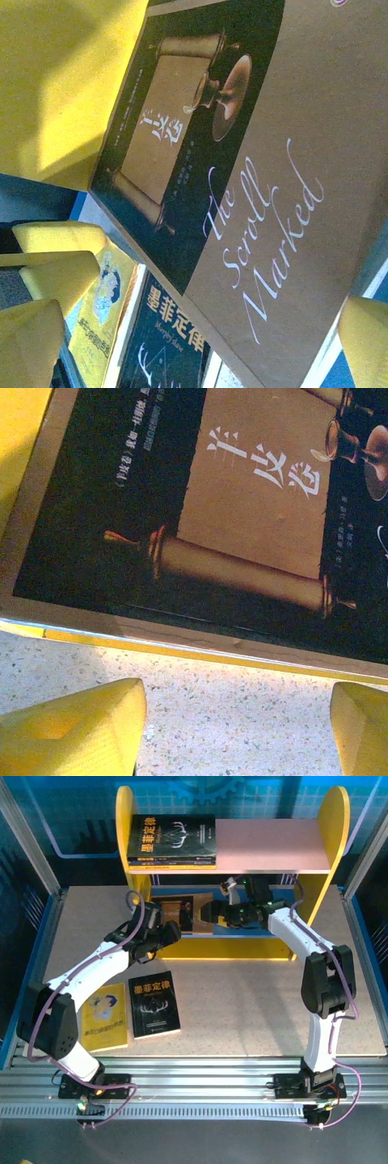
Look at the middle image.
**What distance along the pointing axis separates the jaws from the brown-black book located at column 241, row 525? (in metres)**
0.039 m

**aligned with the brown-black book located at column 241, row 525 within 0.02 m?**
no

